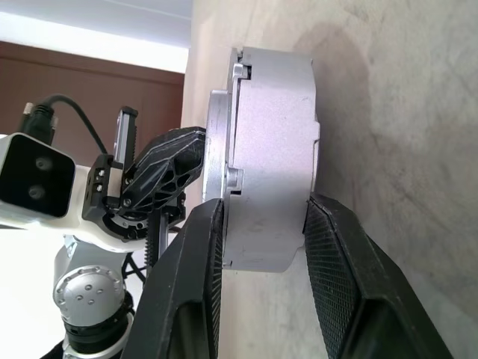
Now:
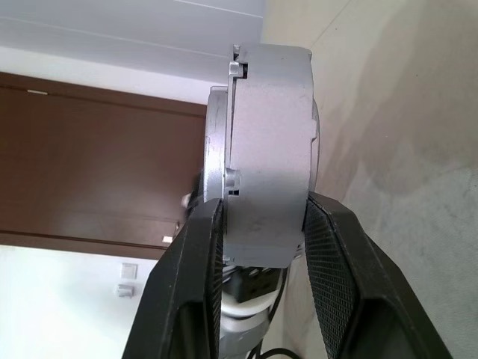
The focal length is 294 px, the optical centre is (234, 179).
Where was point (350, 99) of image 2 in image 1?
hidden
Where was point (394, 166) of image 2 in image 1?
hidden
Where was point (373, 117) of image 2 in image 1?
hidden
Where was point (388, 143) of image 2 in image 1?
hidden
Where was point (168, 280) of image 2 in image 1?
on the gripper
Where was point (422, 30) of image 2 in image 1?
out of view
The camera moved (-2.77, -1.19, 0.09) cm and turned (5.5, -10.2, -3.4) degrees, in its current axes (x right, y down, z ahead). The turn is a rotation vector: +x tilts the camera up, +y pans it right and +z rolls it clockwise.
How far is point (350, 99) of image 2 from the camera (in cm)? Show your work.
Same point in image 1: hidden, so can't triangulate
Depth ~ 20.6 cm
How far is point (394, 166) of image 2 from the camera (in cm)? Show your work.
Same point in image 1: hidden, so can't triangulate
Depth ~ 15.0 cm
